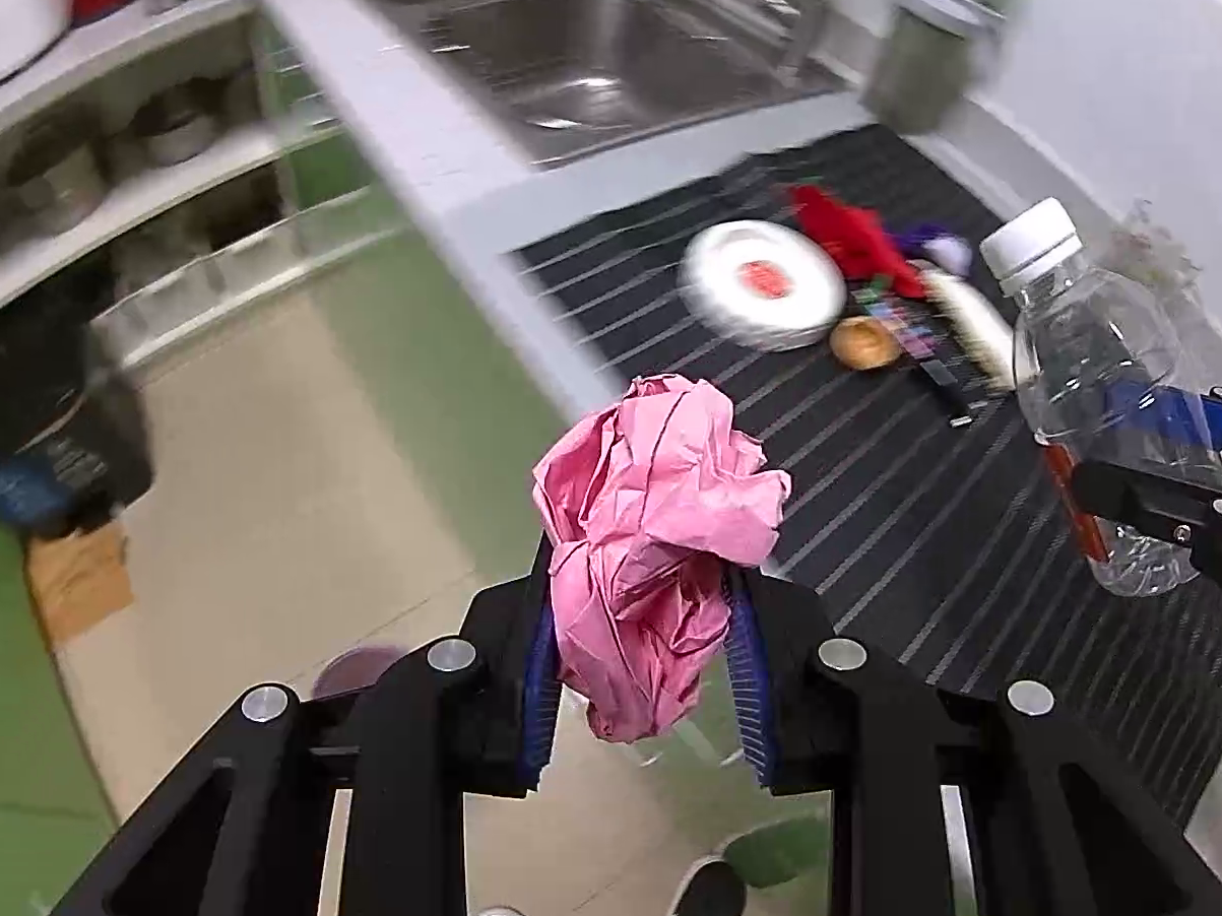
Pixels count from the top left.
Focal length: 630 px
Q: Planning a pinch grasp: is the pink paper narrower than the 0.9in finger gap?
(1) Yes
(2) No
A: 2
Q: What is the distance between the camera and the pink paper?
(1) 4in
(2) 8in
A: 1
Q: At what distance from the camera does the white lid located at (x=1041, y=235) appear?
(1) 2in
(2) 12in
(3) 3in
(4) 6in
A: 4
